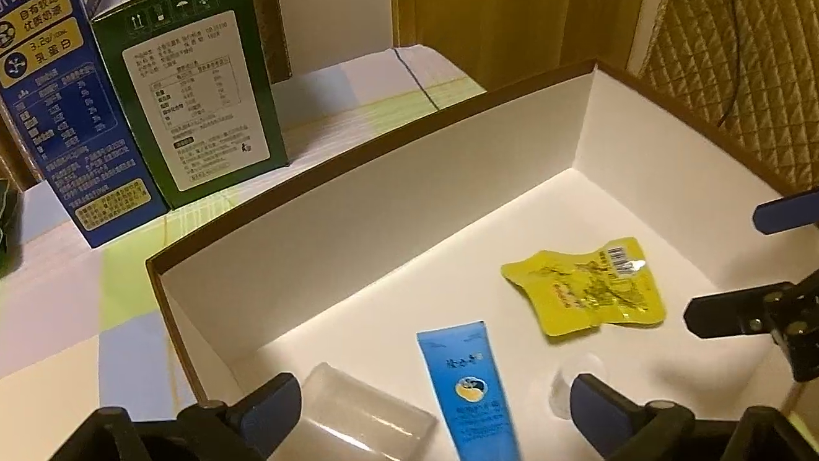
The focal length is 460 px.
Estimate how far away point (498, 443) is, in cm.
23.7
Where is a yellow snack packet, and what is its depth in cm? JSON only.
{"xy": [589, 287], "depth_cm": 30.1}
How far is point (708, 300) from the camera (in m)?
0.164
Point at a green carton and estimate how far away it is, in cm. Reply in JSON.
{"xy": [192, 77], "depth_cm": 30.0}
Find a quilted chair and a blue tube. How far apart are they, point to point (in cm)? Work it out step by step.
Quilted chair: pixel (769, 70), depth ≈ 49.2 cm
Blue tube: pixel (474, 405), depth ≈ 25.7 cm
Gap across the image ≈ 58.3 cm
Depth gap = 49.2 - 25.7 = 23.5 cm
Distance = √(gap across the image² + depth gap²) = √(58.3² + 23.5²) = 62.9 cm
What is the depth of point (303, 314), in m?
0.296
